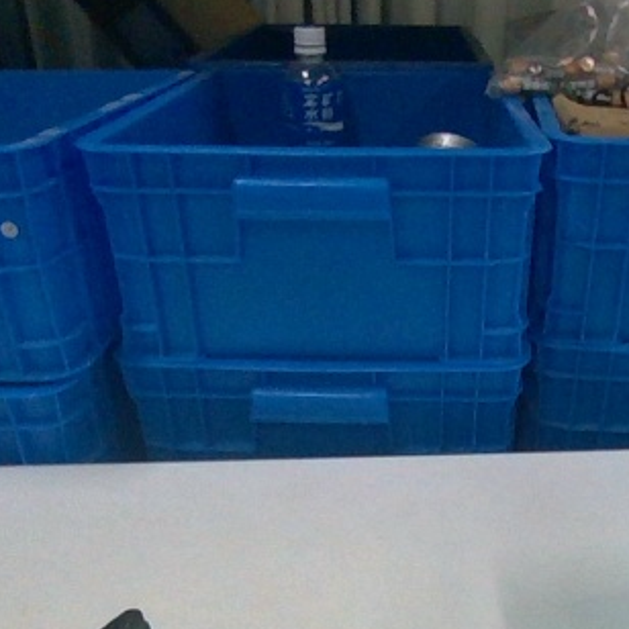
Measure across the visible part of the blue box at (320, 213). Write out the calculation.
Actual size ≈ 29.1 cm
Edges: (104, 211), (531, 215)
Apparent size = √((531 - 104)² + (215 - 211)²) = 427 px
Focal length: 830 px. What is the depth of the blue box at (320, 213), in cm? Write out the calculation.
Distance from the camera = focal length · actual size / apparent size = 830 · 29.1 / 427 = 56.6 cm
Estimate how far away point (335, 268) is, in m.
0.582
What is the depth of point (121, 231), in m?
0.568
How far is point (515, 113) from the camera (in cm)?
67.0
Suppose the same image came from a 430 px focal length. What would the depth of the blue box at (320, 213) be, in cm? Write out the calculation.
Distance from the camera = focal length · actual size / apparent size = 430 · 29.1 / 427 = 29.3 cm
